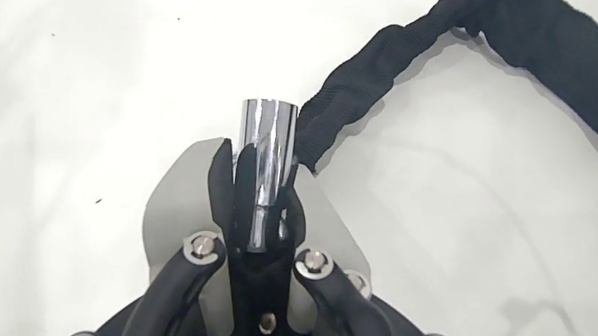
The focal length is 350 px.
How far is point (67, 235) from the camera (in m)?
0.16
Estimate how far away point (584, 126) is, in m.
0.15
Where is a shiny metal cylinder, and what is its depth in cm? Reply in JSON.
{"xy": [268, 121], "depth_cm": 11.7}
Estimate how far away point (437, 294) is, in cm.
12.9
